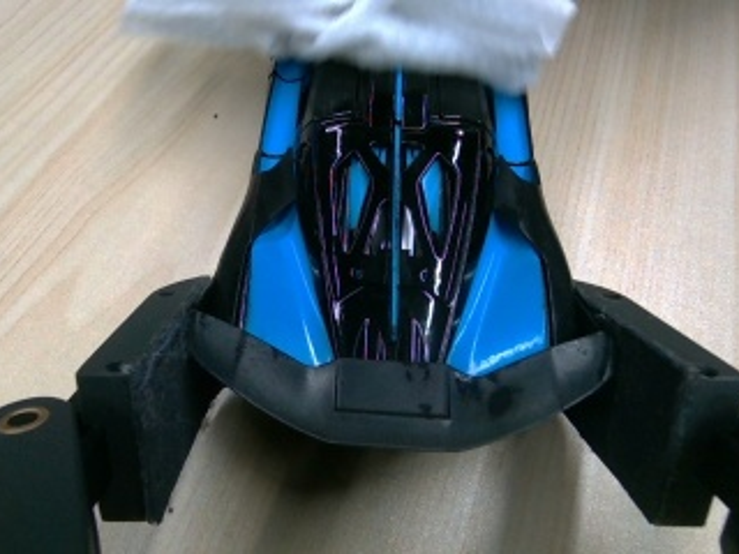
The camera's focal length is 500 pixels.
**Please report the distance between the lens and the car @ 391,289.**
7.9 cm, roughly.

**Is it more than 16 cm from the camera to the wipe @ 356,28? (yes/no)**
no

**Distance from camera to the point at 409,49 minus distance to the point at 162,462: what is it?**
About 2.2 cm further away.

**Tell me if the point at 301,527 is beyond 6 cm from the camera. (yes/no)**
yes

